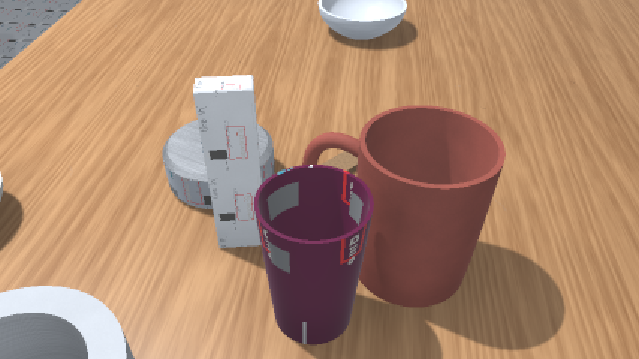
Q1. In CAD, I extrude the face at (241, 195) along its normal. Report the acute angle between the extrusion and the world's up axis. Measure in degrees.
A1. Approx. 90 degrees.

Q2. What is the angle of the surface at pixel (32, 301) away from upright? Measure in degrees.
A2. Approx. 90 degrees.

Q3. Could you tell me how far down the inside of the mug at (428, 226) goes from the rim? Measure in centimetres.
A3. Approx. 9 centimeters.

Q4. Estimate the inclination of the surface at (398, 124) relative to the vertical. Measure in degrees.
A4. Approx. 0 degrees.

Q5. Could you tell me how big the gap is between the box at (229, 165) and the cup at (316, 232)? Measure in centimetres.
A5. Approx. 4 centimeters.

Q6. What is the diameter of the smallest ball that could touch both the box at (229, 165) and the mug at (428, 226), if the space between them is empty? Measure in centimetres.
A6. Approx. 3 centimeters.

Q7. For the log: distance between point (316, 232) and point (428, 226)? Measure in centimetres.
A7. Approx. 7 centimeters.

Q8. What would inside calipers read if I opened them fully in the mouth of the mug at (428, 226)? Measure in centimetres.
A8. Approx. 7 centimeters.

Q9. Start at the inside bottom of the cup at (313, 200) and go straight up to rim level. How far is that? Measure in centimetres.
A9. Approx. 9 centimeters.

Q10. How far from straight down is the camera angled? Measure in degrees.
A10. Approx. 51 degrees.

